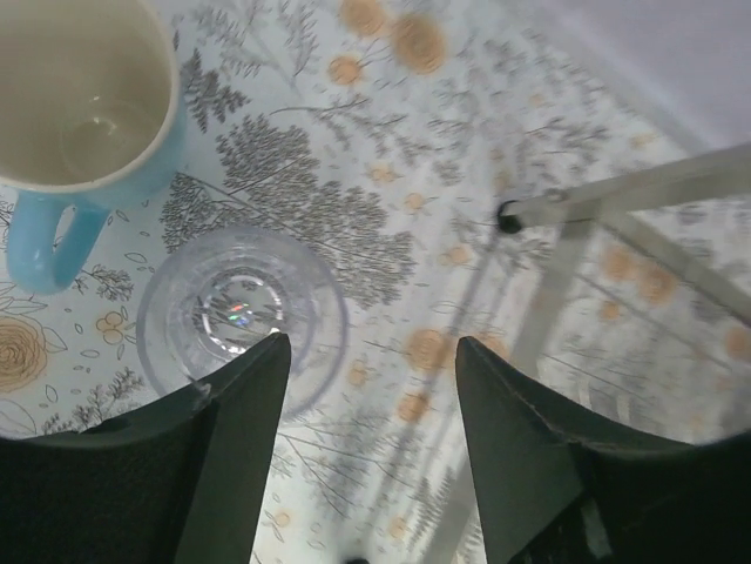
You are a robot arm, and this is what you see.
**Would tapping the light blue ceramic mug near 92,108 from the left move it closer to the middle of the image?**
yes

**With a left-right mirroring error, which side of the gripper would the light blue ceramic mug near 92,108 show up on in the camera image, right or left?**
right

